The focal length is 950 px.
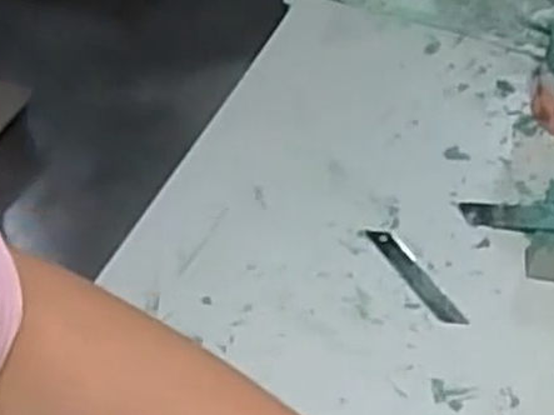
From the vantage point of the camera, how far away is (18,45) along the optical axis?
6.596ft

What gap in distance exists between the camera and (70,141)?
1940mm

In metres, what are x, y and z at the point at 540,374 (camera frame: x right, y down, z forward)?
(0.168, 0.106, 0.610)

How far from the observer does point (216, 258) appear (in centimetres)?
67.0

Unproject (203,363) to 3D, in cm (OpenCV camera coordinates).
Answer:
(-2.7, 5.6, 34.5)

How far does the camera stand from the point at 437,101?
824 millimetres

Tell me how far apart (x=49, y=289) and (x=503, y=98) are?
22.64 inches

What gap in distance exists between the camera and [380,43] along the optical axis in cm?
89.8

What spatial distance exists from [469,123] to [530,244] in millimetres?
155

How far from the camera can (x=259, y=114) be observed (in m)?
0.808

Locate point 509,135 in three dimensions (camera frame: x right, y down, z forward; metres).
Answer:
(0.193, -0.060, 0.787)

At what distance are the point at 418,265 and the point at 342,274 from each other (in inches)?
2.23

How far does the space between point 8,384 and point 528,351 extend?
15.50 inches

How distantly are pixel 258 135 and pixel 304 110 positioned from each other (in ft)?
0.186

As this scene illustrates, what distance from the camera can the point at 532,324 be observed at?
646mm

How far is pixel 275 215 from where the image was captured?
0.706 m

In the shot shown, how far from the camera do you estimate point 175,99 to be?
6.708 ft
